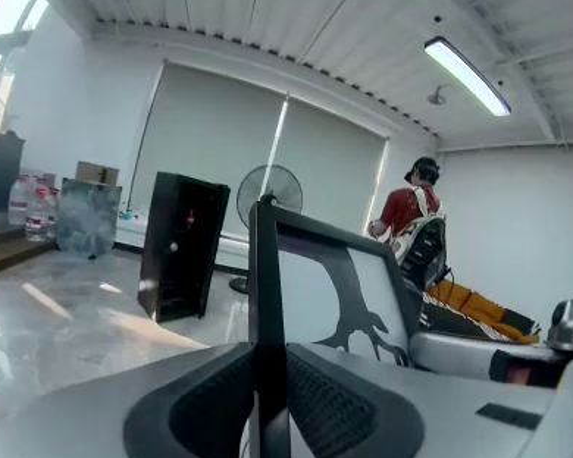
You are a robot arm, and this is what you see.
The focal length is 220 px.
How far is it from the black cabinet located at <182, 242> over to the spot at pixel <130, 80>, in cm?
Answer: 246.4
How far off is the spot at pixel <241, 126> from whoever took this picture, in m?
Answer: 2.782
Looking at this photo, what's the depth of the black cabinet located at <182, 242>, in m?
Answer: 1.477
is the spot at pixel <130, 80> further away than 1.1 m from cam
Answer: Yes.
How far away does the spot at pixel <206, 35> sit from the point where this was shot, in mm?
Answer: 2152
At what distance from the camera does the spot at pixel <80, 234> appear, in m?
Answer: 1.782
